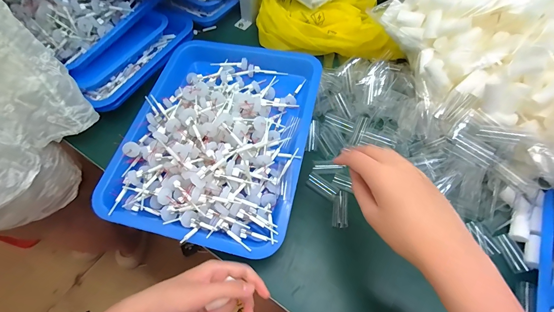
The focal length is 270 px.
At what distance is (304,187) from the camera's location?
42.5cm

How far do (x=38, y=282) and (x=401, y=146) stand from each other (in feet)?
4.384

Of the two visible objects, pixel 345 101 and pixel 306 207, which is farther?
pixel 345 101

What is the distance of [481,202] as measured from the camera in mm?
386

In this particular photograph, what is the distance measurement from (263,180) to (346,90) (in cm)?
22.3

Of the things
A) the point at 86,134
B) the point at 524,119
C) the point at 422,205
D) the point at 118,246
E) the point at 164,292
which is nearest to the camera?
the point at 422,205

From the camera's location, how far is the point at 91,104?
1.439 feet

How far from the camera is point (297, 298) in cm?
34.6

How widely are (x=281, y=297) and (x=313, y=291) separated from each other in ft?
0.142

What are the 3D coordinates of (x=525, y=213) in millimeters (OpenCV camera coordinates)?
(343, 79, 379)

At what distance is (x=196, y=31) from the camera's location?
0.610m

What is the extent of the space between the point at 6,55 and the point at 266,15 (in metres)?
0.410

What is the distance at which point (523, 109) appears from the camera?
37.7cm

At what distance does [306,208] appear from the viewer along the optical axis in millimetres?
409

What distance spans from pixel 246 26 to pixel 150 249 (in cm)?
88.1

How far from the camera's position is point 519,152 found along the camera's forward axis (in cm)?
40.9

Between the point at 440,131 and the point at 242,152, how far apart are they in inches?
11.79

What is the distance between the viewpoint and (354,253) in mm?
395

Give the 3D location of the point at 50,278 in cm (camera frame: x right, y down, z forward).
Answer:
(-85.4, 46.3, 103.4)

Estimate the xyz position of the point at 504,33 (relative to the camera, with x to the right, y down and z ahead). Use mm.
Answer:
(324, -174, 390)

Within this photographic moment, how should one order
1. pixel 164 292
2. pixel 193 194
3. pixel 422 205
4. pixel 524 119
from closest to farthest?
pixel 422 205, pixel 164 292, pixel 193 194, pixel 524 119

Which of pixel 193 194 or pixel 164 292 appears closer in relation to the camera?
pixel 164 292
